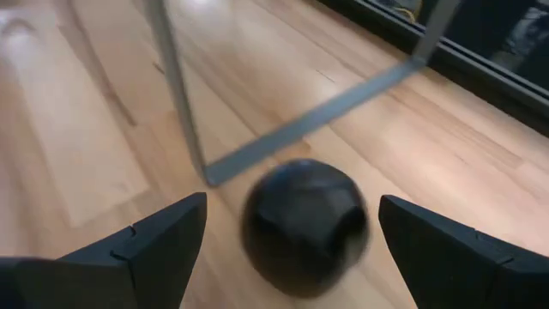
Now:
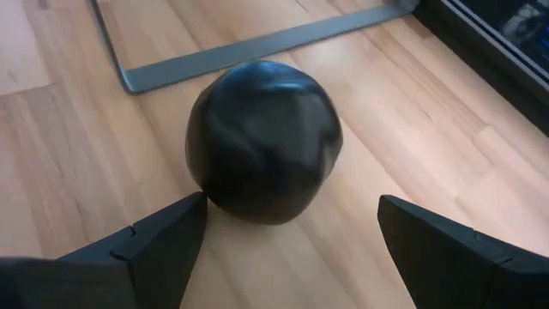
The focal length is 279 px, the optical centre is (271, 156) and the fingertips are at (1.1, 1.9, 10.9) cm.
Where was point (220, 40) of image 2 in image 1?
[268, 123]
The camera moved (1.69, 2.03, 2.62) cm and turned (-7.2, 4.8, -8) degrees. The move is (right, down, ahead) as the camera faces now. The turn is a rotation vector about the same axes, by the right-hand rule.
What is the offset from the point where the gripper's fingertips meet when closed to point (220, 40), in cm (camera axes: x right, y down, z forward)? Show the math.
In image 1: (268, 123)
Lens distortion: small
Without the rotation = (268, 123) rotated by (7.2, -4.8, 8) degrees = (252, 85)
Parallax in y = 85 - 40 = 45 px
Pixels from centre = 85 - 156 = -71 px
Depth = (focal length * move down - pixels from centre * move ahead) / parallax = (279 * 2.03 - (-71) * 2.62) / 45 = (566.37 - (-186.02)) / 45 = 752.39 / 45 = 16.7 cm
Right of the camera = (x - centre x) * depth / focal length = (220 - 271) * 16.7 / 279 = -3.1 cm
Down from the camera = (y - centre y) * depth / focal length = (40 - 156) * 16.7 / 279 = -6.9 cm
Offset = (right, down, depth) - fingertips = (-3.1, -6.9, 16.7) - (1.1, 1.9, 10.9) = (-4.2, -8.8, 5.8) cm
Would the fingertips close on that exact spot? no
